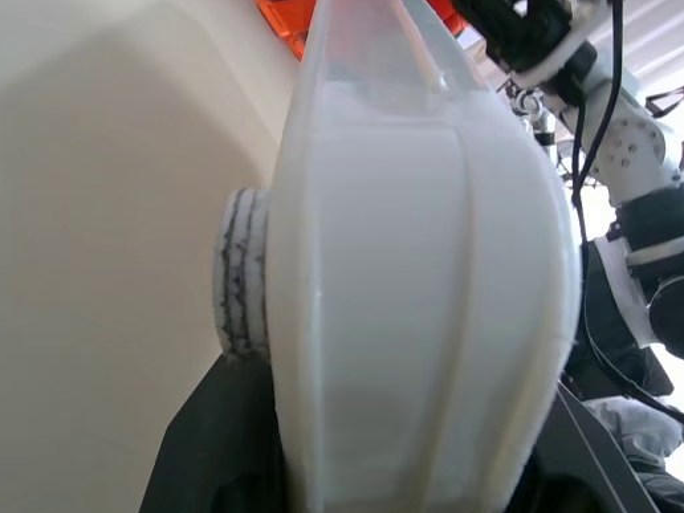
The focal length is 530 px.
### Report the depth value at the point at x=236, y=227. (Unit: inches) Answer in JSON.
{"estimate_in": 3}

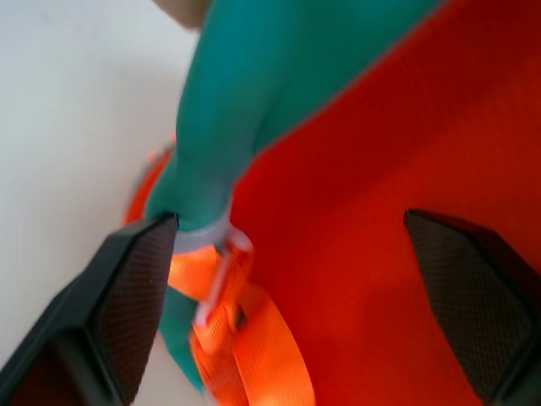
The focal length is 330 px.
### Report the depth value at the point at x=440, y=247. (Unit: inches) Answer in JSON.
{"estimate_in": 3}

